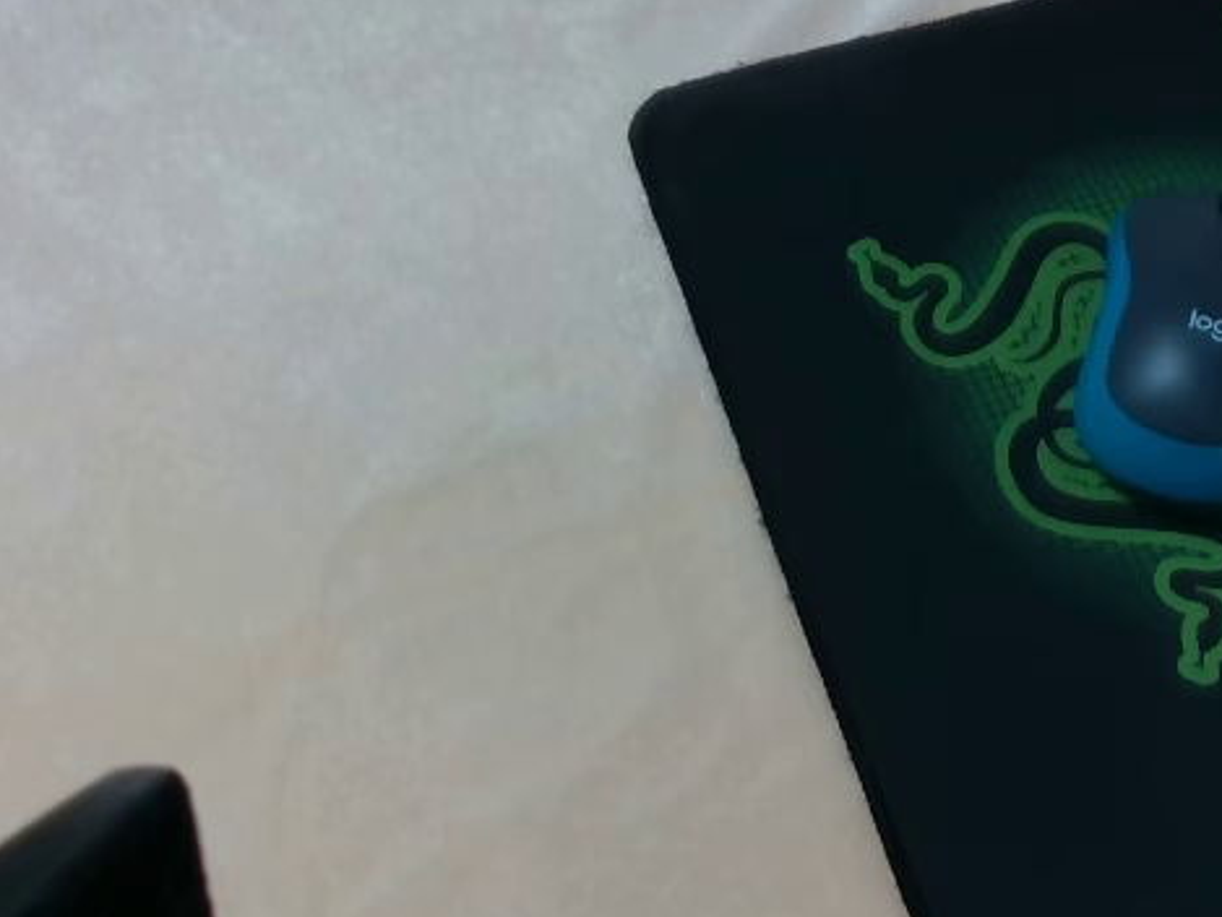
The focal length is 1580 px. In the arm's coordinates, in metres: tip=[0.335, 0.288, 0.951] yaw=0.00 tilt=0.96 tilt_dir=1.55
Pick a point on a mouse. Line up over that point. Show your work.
Mouse: pixel (1202, 363)
Spot straight below the gripper: below the image
Gap right in the image ≈ 0.097 m
Gap up in the image ≈ 0.176 m
Image right, in the arm's axes = (cos(yaw), sin(yaw)) = (cos(0.00), sin(0.00)) = (1.000, 0.000)
Image up, in the arm's axes = (-sin(yaw), cos(yaw)) = (0.000, 1.000)
Move = gap right × image right + gap up × image up = 0.097 × (1.000, 0.000) + 0.176 × (0.000, 1.000) = (0.097, 0.176) m
Target = tip + move = (0.335, 0.288) + (0.097, 0.176) = (0.432, 0.464) m
Distance to move = √(0.097² + 0.176²) = 0.201 m
Lined up to begin with (within 0.02 m)? 0.201 ≥ 0.02, so no
